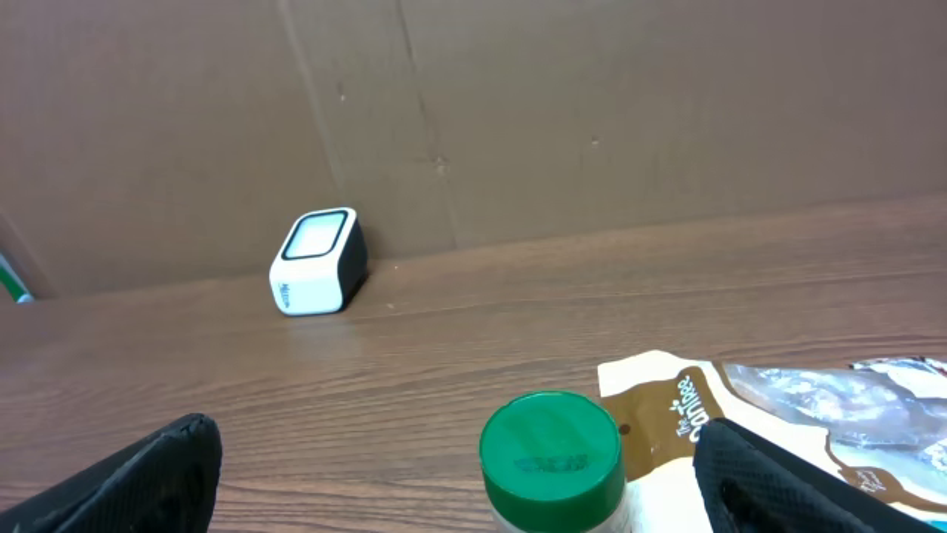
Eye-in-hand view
**Would pushing the scanner to the left, as seen from the camera, move it toward the jar?**
No

**Suppose this photo were printed on window glass so it reads correctly from indoors. Seen from indoors, is the scanner to the right or left of the jar?**
Left

**After exchanging the positions of the scanner and the jar, would the camera see the jar as the nearer of the two?**
No

**If y grows downward from the top of the photo, does the jar have a smaller y than the scanner?**
No

